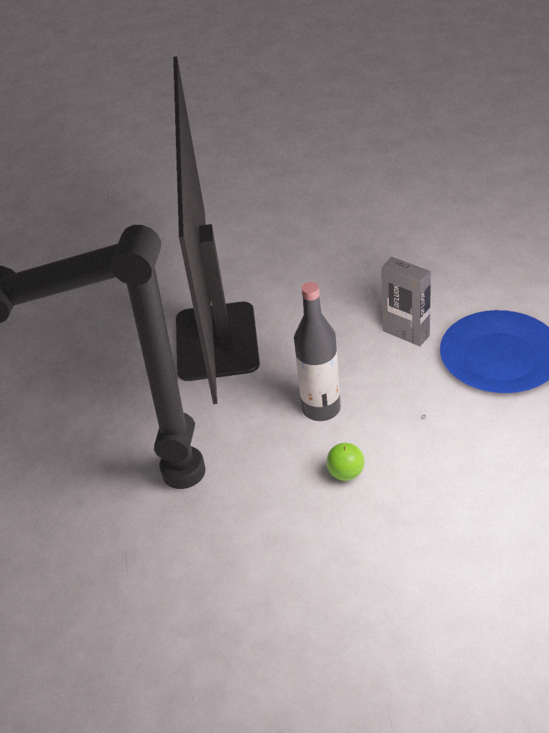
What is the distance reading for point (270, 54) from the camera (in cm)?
296.2

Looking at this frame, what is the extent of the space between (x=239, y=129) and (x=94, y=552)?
4.568ft

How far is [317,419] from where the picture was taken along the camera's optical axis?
1.86 m

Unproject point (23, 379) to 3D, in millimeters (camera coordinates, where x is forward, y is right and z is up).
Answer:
(2027, -523, -26)

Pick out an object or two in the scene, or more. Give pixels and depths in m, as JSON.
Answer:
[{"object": "bottle", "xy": [317, 359], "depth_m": 1.746}, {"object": "plate", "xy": [497, 351], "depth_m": 1.943}]

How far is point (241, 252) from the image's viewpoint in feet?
7.43

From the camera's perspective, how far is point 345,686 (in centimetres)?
146.8

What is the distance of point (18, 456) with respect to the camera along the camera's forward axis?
1872 millimetres

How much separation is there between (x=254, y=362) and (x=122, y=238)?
1.973 ft

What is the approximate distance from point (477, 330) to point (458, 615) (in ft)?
2.17

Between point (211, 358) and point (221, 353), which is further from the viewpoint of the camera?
point (221, 353)

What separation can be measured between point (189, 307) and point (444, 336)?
0.56m

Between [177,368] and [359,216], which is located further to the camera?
[359,216]

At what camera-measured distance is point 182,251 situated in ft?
4.95

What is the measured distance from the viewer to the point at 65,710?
1485 mm

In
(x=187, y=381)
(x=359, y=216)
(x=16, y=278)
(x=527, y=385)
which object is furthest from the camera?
(x=359, y=216)

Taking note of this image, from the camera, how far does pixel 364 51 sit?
291.3cm

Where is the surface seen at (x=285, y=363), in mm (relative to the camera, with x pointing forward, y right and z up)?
(1984, 23, 7)
